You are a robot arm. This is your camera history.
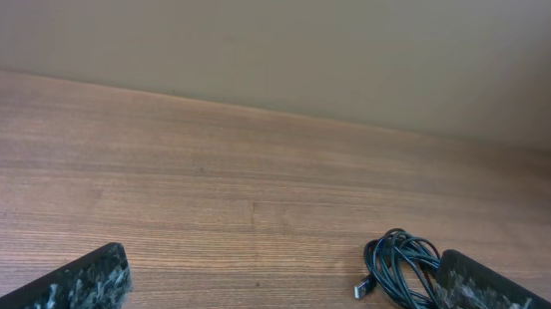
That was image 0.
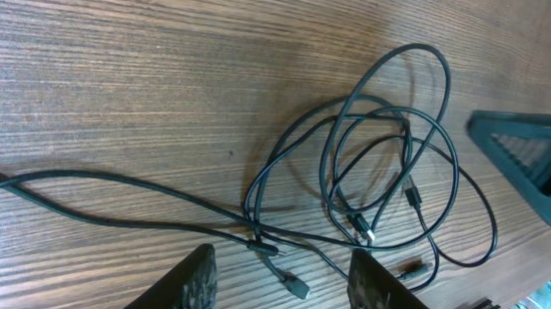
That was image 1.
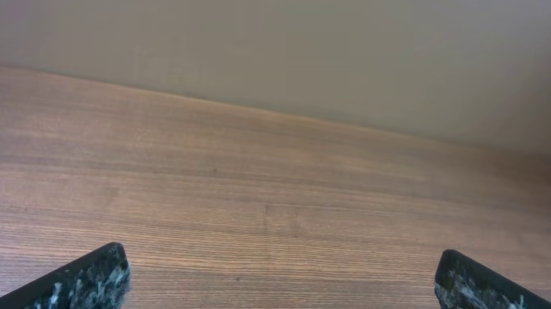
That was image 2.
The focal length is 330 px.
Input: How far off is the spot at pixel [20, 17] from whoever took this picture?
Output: 510 millimetres
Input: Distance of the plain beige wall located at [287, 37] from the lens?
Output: 570 millimetres
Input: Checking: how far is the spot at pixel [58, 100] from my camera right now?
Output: 484 millimetres
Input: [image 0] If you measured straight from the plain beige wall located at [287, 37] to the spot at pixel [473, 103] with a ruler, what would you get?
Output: 461 millimetres
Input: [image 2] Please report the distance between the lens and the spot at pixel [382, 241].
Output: 381 millimetres
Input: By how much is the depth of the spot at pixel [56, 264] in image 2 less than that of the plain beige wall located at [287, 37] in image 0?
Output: 307 millimetres
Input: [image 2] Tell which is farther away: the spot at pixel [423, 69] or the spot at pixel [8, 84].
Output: The spot at pixel [423, 69]
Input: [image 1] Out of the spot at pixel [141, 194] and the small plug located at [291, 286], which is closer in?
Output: The spot at pixel [141, 194]
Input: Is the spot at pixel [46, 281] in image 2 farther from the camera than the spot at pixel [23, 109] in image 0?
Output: No
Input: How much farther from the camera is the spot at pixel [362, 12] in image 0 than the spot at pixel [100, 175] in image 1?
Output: 395 millimetres
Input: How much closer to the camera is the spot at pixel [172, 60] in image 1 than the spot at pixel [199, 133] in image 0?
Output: 323 millimetres
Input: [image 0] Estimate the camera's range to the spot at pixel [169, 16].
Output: 531 millimetres
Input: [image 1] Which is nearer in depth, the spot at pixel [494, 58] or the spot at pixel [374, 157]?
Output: The spot at pixel [374, 157]
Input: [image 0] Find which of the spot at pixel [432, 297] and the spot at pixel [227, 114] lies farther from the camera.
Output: The spot at pixel [227, 114]
